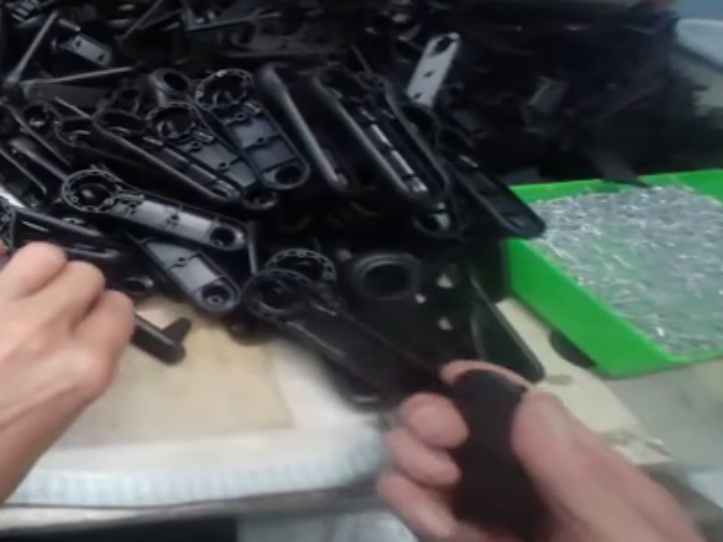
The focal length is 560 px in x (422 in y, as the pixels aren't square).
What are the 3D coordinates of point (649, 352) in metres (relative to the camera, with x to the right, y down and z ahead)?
(0.128, 0.052, 0.417)

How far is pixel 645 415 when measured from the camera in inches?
15.92

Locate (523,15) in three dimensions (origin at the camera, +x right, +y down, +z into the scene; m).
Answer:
(0.118, -0.270, 0.545)

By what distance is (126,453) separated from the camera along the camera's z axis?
0.762 ft

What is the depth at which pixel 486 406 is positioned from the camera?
0.252 meters

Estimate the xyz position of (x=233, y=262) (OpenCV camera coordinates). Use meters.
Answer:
(-0.057, -0.004, 0.297)

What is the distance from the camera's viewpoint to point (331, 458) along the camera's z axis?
285 mm

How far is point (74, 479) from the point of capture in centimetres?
21.3

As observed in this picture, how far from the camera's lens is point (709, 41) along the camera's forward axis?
2.173ft

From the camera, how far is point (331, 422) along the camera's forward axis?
0.298m

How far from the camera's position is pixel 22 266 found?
0.165 metres

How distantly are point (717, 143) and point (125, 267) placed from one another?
0.523 m

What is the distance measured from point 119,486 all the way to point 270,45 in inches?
14.30

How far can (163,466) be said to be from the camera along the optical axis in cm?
23.7
